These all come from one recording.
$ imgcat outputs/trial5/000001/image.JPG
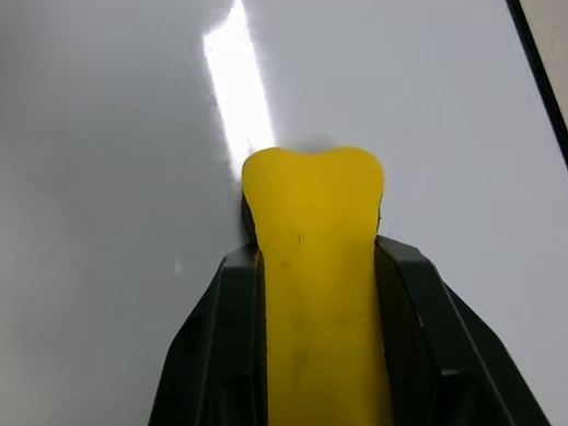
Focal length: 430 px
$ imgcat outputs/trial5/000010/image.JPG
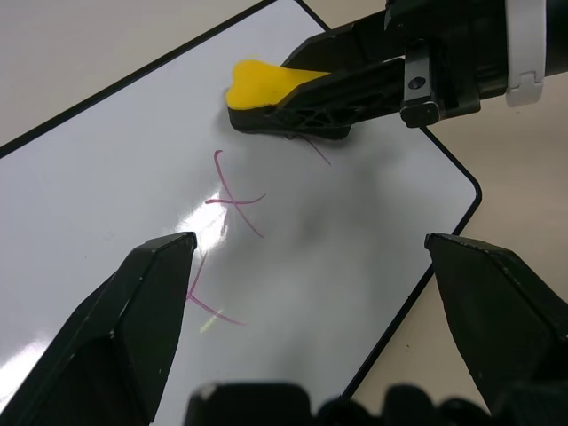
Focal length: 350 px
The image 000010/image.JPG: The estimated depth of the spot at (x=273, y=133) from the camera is 21.0 cm.
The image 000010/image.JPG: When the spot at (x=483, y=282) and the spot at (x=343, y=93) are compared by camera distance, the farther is the spot at (x=343, y=93).
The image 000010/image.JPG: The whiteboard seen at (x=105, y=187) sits 17.2 cm from the camera.
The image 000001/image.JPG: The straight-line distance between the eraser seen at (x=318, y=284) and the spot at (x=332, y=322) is 0.8 cm.
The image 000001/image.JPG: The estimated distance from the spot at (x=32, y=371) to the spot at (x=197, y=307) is 5.8 cm.
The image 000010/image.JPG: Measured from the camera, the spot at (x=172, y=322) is 8.4 cm away.
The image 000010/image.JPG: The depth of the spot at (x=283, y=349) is 17.3 cm.
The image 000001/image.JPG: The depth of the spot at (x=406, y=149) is 12.7 cm.
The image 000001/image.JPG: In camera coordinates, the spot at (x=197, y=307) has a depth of 7.5 cm.
